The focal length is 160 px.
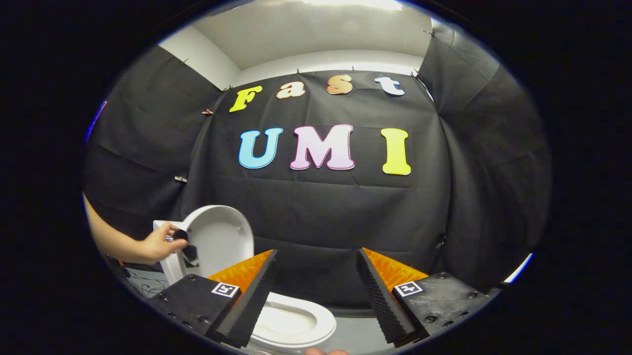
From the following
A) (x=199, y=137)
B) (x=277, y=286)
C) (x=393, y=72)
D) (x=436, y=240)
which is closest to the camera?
(x=436, y=240)

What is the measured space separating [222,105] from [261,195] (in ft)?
4.254

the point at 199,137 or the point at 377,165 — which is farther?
the point at 199,137

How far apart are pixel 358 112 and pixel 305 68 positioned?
3.194 ft

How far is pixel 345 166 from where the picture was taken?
84.5cm

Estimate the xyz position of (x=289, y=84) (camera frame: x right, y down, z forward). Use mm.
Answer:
(-276, -1042, 1184)

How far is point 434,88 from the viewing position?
716 mm

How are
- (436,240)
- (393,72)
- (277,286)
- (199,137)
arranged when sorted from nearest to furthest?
(436,240)
(277,286)
(393,72)
(199,137)

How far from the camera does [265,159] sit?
969 mm

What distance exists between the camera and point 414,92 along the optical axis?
34.17 inches

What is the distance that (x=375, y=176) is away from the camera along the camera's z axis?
2.623 ft

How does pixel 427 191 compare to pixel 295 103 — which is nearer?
pixel 427 191

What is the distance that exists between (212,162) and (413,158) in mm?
1398

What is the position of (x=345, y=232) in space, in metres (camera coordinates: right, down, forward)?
(0.124, 0.272, 0.752)

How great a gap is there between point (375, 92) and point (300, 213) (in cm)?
107.7

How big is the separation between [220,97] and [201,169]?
3.503 feet

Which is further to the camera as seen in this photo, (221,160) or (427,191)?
(221,160)

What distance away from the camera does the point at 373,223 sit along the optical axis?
29.09 inches

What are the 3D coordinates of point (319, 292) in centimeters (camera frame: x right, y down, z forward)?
(-0.2, 67.7, 68.9)

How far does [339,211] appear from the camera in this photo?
30.88 inches

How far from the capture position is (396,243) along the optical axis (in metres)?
0.691

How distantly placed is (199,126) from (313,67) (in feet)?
4.280

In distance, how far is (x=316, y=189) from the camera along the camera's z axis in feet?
2.756
